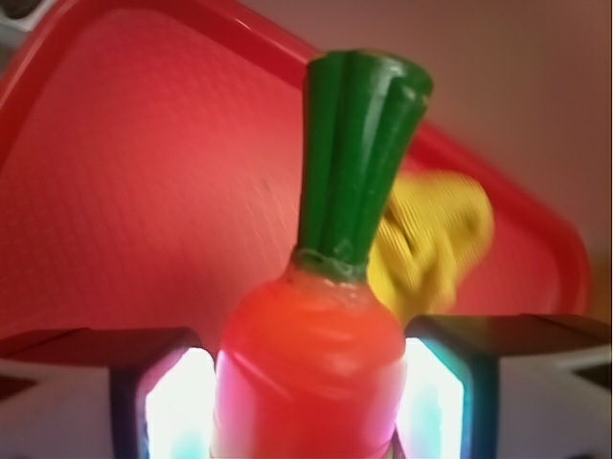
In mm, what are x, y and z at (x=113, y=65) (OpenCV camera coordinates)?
(-98, -93, 166)

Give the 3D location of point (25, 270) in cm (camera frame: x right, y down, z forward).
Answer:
(-14.2, 1.9, 15.9)

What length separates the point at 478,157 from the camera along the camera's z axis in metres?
0.210

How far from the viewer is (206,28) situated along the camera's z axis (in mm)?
173

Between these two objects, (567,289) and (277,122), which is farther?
(567,289)

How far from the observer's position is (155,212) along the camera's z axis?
173mm

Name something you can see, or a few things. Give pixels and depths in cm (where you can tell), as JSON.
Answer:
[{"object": "tray", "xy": [125, 171], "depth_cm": 16.9}, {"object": "carrot", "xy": [316, 363]}]

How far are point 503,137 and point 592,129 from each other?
0.109 metres

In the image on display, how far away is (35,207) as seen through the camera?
15.8 centimetres

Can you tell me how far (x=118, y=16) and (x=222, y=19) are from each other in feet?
0.195

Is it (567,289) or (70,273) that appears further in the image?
(567,289)

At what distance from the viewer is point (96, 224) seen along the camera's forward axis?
0.166 meters

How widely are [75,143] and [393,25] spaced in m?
0.200

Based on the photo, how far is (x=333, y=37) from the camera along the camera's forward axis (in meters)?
0.182

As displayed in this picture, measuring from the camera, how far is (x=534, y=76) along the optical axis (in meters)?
0.221

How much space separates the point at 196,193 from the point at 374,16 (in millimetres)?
152

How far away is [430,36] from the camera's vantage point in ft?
0.647
